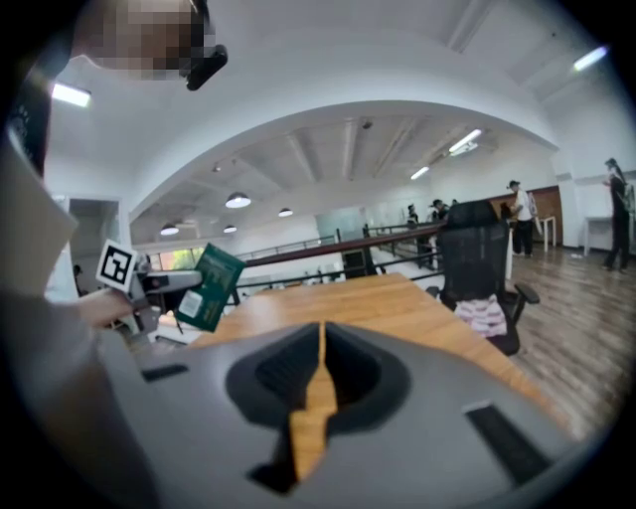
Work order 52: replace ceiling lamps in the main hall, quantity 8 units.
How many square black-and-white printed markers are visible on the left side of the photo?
There is one square black-and-white marker.
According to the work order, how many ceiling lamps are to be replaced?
8 units
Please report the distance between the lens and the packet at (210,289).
8.9 inches
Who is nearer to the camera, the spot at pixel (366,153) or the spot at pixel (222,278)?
the spot at pixel (222,278)
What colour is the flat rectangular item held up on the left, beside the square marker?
Dark green
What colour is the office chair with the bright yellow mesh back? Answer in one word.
Black
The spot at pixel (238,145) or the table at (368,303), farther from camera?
the spot at pixel (238,145)
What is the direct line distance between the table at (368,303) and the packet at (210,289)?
22.2 inches
